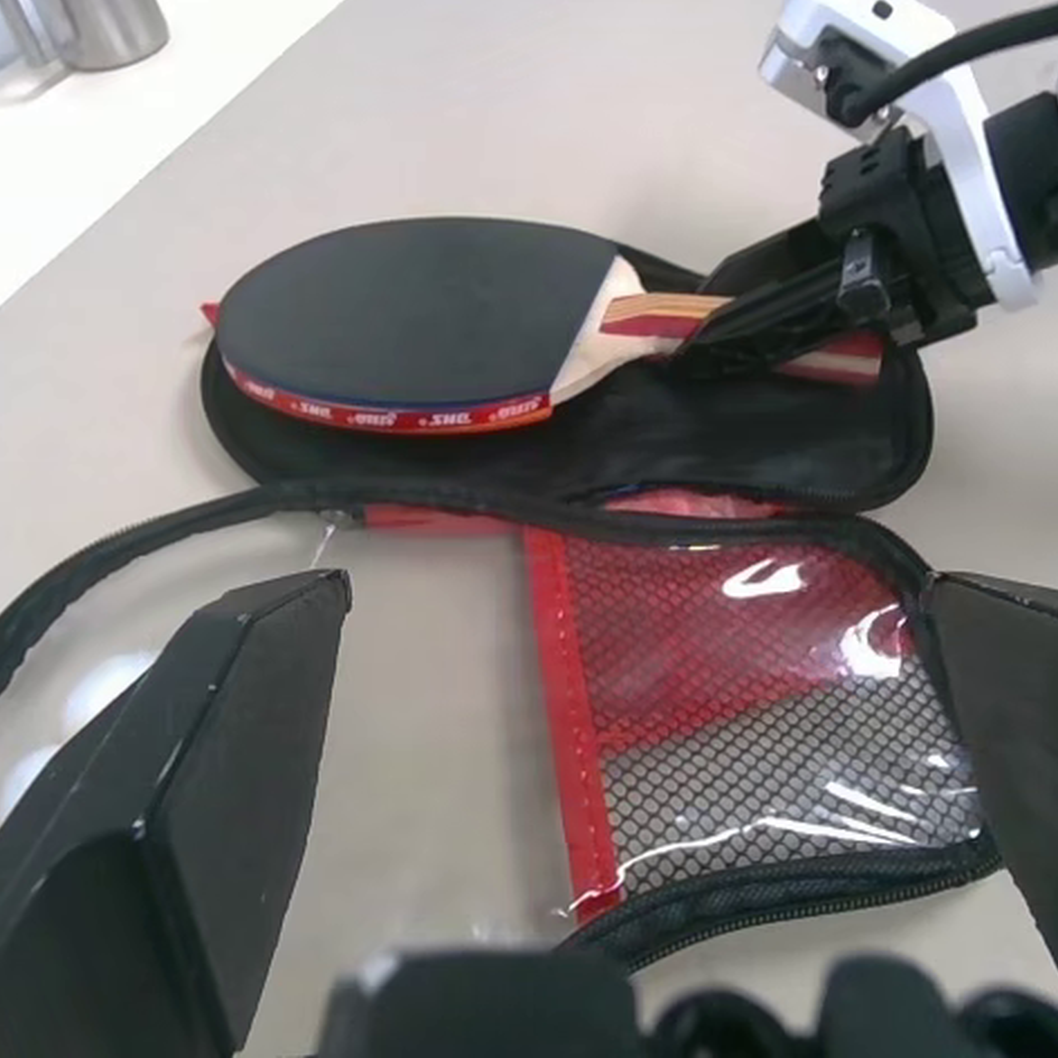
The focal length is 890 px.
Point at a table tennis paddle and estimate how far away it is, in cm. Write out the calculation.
Pixel: (427, 323)
Endpoints: (216, 326), (695, 326)
Size in the image = 695 - 216 = 479 px
Real size: about 16.8 cm
Depth = focal length * real size / size in the image = 890 * 16.8 / 479 = 31.2 cm
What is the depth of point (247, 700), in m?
0.072
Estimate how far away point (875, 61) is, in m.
0.251
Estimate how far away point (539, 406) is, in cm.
28.1
